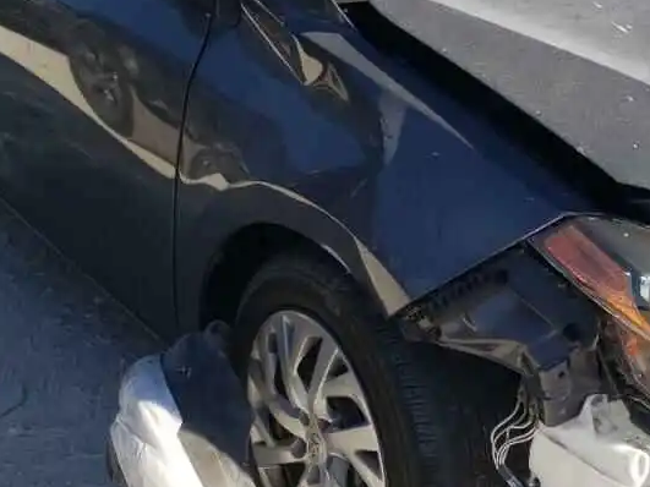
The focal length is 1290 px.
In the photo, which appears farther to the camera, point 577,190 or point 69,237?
point 69,237

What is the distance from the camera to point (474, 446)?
6.94 feet

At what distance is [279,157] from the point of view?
2.32 metres

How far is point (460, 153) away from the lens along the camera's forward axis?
2037mm

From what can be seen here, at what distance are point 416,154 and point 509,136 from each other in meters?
0.15

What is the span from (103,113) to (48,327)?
38.2 inches

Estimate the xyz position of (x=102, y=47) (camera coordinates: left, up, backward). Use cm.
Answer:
(48, 43, -286)

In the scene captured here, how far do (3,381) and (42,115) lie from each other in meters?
0.71

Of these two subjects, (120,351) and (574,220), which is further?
(120,351)

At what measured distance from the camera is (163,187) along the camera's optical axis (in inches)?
106

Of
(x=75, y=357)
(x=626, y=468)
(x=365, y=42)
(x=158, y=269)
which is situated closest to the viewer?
(x=626, y=468)

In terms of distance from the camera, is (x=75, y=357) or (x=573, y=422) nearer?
(x=573, y=422)

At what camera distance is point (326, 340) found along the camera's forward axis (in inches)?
91.4

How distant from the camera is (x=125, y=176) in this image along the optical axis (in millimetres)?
2854

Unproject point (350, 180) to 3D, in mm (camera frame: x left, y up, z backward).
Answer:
(-44, 106, -2167)

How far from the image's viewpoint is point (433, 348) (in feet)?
7.00

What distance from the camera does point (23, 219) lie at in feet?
11.7

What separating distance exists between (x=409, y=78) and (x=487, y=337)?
1.61ft

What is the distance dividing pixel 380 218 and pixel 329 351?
33 cm

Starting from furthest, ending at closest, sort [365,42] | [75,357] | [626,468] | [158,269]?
[75,357] → [158,269] → [365,42] → [626,468]

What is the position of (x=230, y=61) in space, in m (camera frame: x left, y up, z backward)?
(0.18, 0.35, -2.48)

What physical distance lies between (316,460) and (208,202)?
54cm

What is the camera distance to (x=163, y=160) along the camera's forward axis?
2684mm
